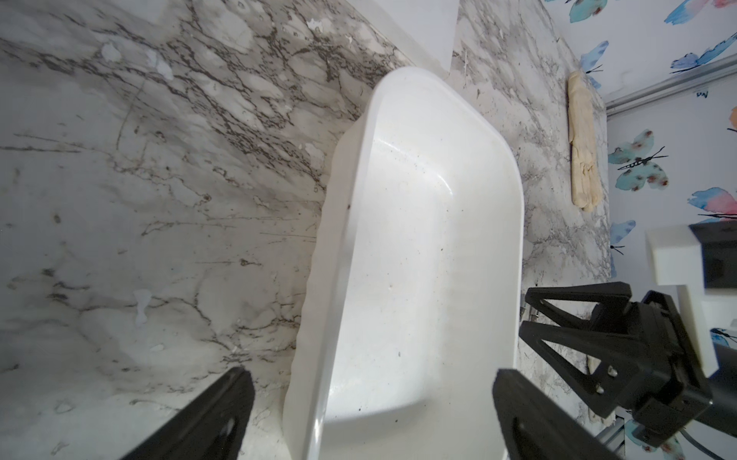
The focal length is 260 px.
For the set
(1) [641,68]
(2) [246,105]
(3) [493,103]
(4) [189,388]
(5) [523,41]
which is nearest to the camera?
(4) [189,388]

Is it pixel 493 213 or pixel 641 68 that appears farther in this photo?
pixel 641 68

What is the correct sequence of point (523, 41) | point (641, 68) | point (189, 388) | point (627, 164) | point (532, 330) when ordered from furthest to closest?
point (627, 164)
point (641, 68)
point (523, 41)
point (532, 330)
point (189, 388)

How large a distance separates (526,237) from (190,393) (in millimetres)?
383

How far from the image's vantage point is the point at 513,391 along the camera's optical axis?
0.272 ft

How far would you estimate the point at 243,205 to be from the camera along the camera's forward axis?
0.15m

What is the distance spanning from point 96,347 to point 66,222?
5.2 centimetres

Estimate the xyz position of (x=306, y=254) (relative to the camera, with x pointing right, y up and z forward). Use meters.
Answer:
(-0.043, -0.013, 0.170)

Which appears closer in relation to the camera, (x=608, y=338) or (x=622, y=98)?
(x=608, y=338)

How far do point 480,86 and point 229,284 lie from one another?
330 mm

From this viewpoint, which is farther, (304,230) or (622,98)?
(622,98)

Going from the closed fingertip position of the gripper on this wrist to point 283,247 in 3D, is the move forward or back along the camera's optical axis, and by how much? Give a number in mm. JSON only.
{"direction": "forward", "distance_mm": 67}

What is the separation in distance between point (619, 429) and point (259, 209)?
0.84 meters

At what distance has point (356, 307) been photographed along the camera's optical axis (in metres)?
0.19

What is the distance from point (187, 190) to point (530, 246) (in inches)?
15.37

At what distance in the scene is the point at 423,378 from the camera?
0.748 ft

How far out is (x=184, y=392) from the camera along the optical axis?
0.422ft

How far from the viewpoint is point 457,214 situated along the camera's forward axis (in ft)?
0.84

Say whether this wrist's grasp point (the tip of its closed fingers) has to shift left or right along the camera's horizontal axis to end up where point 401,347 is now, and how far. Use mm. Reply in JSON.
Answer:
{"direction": "right", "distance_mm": 25}

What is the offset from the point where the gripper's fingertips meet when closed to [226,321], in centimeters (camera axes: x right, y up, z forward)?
(-8.0, 0.6, 4.6)

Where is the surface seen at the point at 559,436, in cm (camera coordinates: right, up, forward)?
(4.7, -4.7, 6.4)

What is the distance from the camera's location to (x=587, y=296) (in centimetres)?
22.6

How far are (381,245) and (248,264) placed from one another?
0.10 meters

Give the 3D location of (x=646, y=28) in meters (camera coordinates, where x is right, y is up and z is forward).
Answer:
(0.528, 0.372, 0.495)

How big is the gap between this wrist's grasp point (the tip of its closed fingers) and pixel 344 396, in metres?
0.10

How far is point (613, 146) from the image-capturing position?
0.67 metres

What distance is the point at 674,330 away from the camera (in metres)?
0.19
